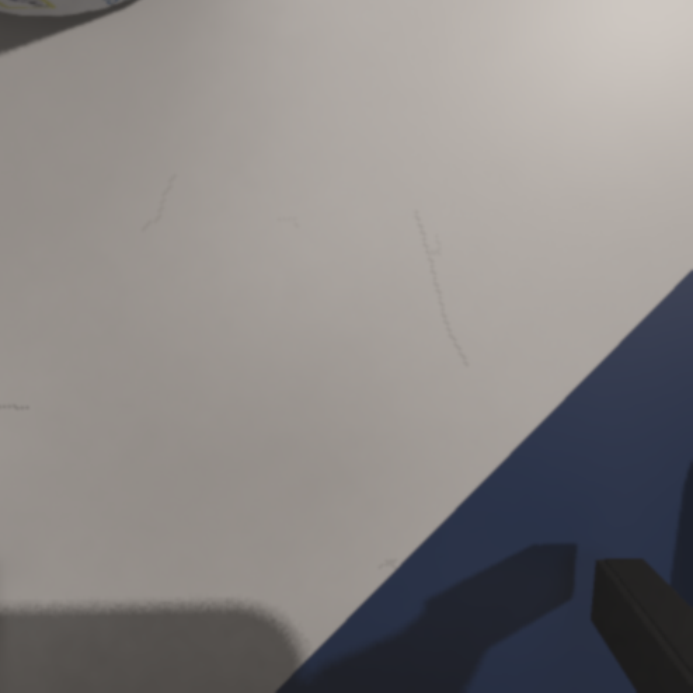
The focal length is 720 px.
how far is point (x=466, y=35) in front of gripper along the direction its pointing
0.009m
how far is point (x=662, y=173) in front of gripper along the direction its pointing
0.010m
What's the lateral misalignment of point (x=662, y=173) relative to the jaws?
0.059m to the right
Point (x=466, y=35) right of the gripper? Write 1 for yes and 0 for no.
1
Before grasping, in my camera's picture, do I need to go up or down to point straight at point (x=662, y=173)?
up
